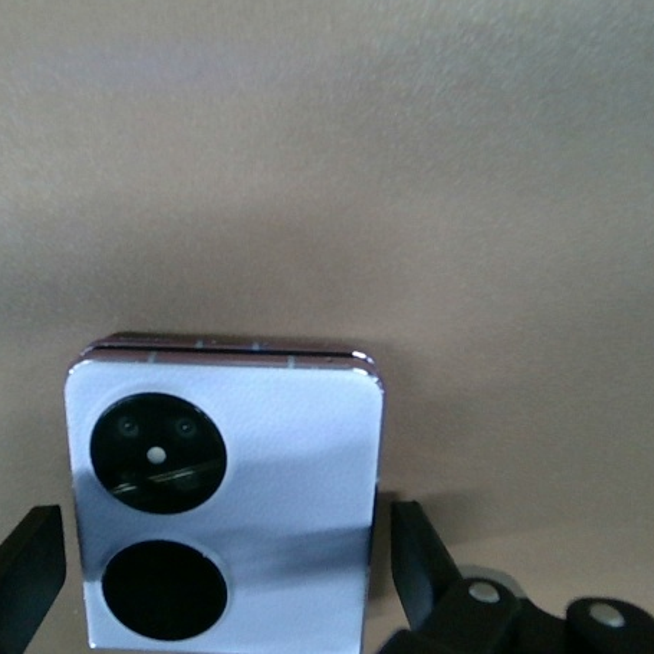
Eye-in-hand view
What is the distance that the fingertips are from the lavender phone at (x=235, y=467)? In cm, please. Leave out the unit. 4.4
